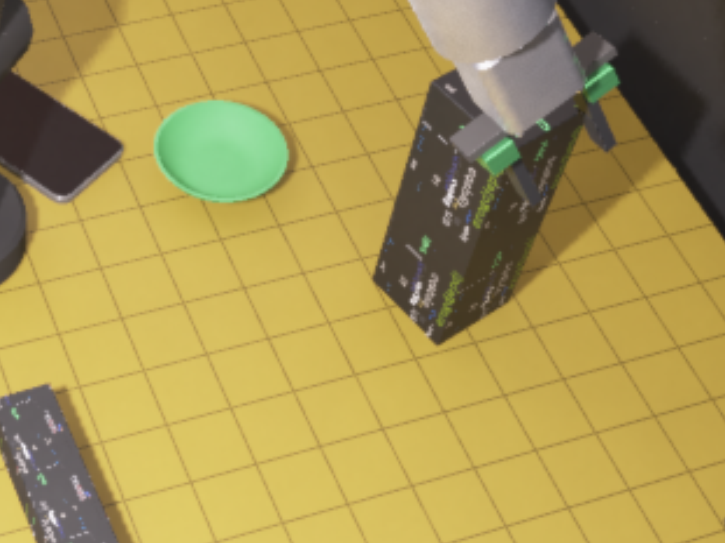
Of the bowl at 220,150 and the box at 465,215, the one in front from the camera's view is the box.
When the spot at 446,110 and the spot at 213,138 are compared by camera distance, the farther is the spot at 213,138.
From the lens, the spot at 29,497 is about ninety-six centimetres away.
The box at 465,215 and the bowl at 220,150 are twenty-five centimetres apart.
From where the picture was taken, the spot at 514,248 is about one hundred nine centimetres away.
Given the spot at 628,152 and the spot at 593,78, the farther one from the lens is the spot at 628,152.
